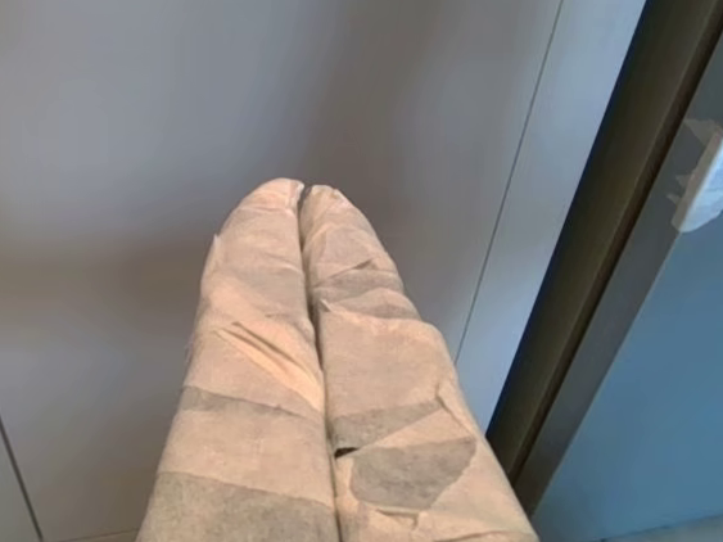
Pixel (53, 188) and pixel (484, 199): distance (cm)? Tell me briefly.

Roughly 34.9 cm in a straight line.

Pixel (554, 366) vs pixel (484, 199): is the first one nearer the camera?

no

Guess how far pixel (665, 486) is from the lens. Use cm. Tell me briefly.

I'd say 107.9 cm.

Tell me how far into the scene pixel (112, 220) sits, measured from the camera. Use cm. Tell me briefly.

Looks like 60.5 cm.

How far does pixel (162, 35) lie from the point of view of this shot (cm)? Tell me briefly.

Pixel (162, 35) sits about 51.0 cm away.

